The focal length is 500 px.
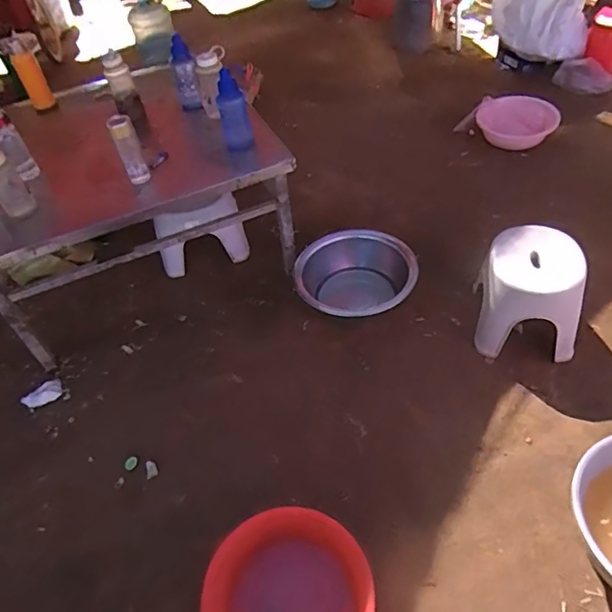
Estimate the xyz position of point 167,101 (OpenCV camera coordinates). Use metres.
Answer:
(-0.536, -0.793, 1.954)

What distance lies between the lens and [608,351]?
64.72 inches

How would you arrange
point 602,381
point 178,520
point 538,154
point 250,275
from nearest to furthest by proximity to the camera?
point 178,520
point 602,381
point 250,275
point 538,154

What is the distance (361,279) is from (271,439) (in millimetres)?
650

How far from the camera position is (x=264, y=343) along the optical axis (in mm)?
1739

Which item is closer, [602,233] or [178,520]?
[178,520]

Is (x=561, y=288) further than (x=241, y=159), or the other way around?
(x=241, y=159)

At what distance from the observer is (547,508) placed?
4.321ft

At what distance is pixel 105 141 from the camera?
5.893ft

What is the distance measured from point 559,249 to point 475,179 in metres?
0.898

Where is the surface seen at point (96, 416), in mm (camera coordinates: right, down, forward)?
(-689, 362, 1654)

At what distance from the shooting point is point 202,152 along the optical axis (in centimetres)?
213.9

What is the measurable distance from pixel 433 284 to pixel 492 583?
1.008m

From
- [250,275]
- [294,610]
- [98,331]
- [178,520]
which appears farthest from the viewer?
[250,275]

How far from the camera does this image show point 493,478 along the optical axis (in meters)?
1.376

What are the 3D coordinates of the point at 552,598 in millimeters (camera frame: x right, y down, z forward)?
(577, 685, 1179)

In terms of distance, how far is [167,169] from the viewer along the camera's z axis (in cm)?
208.0

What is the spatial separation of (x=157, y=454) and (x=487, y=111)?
2.296 m

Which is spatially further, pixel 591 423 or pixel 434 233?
pixel 434 233

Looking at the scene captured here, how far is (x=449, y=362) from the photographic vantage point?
166.2cm

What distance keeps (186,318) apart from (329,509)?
92.6 cm

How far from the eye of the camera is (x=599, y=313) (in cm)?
174.6

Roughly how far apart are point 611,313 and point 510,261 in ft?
1.646
